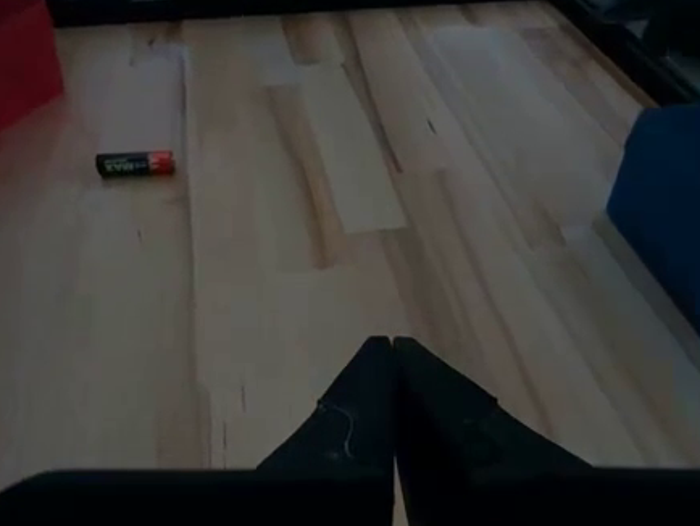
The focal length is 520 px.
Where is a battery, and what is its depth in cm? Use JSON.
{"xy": [120, 163], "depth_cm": 34.7}
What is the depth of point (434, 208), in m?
0.35
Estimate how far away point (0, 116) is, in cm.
37.8
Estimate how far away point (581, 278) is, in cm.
31.2
